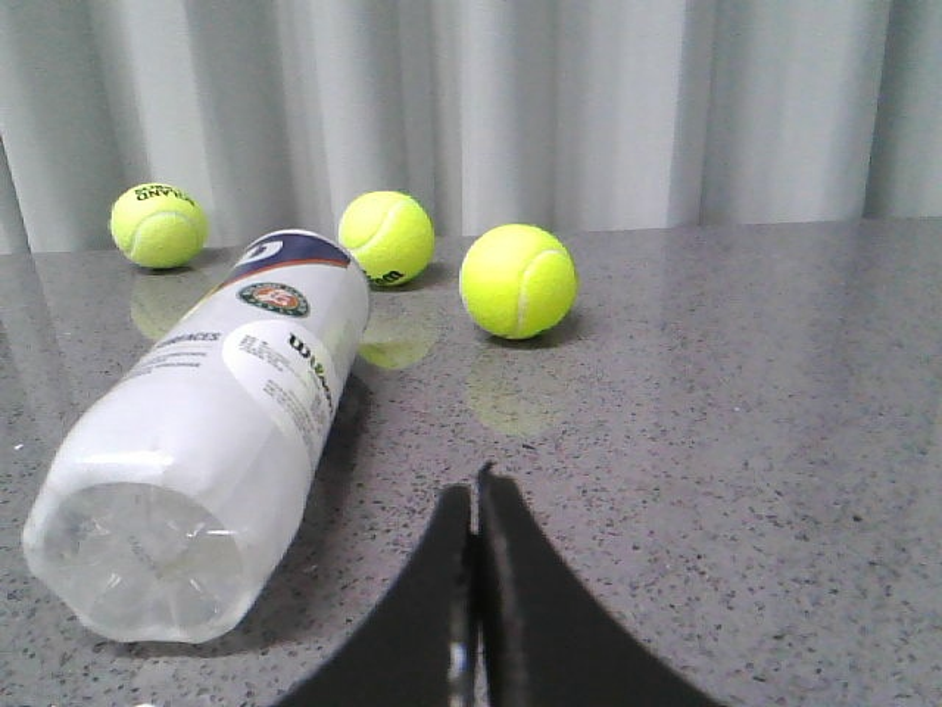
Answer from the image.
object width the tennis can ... 7 centimeters
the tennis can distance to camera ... 21 centimeters
